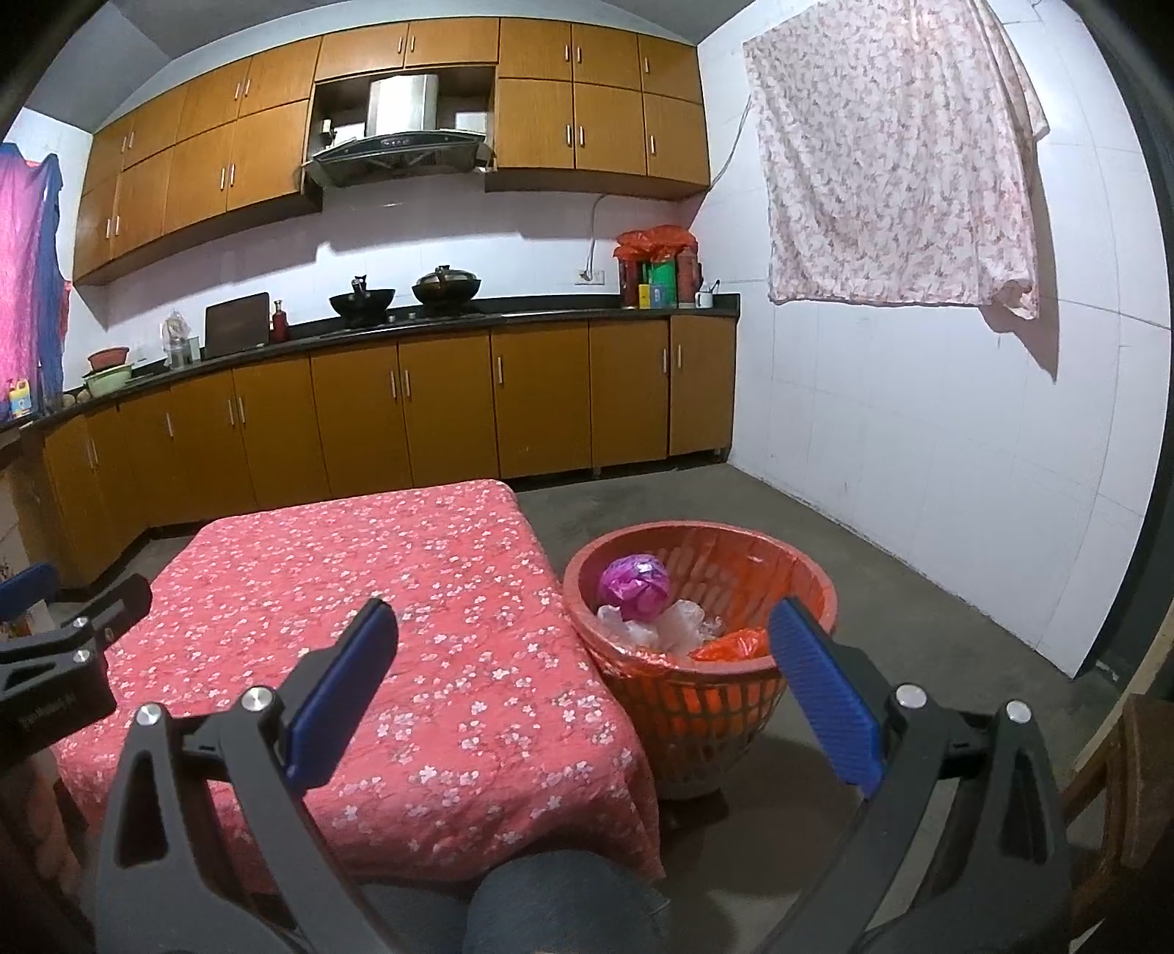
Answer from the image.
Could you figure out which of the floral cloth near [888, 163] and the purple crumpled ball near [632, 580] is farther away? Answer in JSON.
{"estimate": "floral cloth"}
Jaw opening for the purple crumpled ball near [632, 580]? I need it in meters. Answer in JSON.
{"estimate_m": 0.077}
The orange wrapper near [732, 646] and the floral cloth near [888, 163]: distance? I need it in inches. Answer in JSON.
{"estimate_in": 61.7}
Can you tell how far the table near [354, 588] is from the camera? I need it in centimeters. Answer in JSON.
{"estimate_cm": 42.4}
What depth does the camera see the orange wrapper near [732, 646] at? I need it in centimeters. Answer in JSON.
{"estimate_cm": 42.1}
